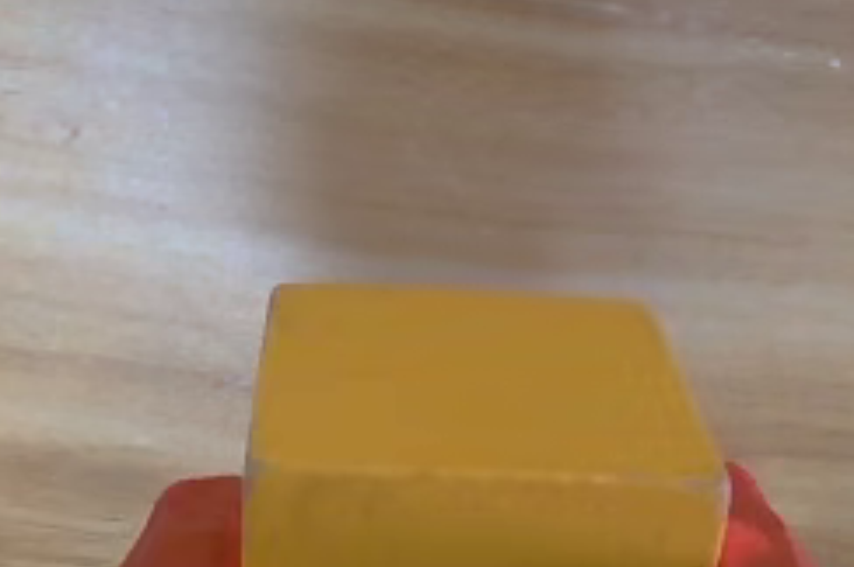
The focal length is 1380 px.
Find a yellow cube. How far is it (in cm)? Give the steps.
Location: (481, 470)
Endpoints: (243, 565), (712, 565)
Apparent size = 712 - 243 = 469 px
Actual size ≈ 4.0 cm
Depth = focal length × actual size / apparent size = 1380 × 4.0 / 469 = 11.8 cm
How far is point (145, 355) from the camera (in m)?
0.197
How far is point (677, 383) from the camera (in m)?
0.128
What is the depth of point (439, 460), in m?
0.115
